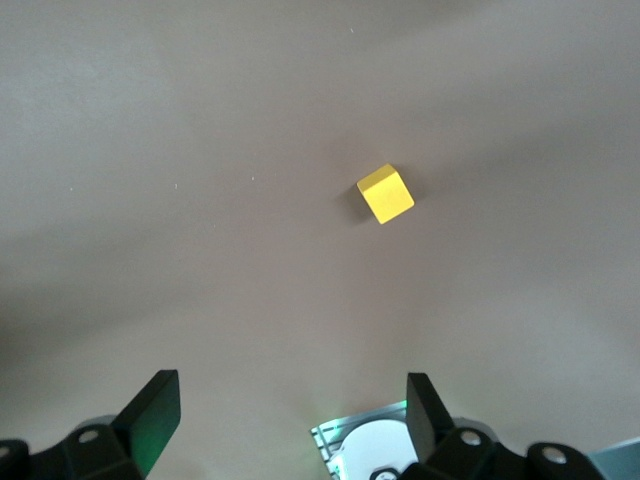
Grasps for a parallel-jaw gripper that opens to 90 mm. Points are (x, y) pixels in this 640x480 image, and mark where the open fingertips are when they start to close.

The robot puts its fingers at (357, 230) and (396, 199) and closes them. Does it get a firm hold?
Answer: No

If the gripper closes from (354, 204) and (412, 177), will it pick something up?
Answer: Yes

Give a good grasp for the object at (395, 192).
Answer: [[359, 205], [407, 176]]

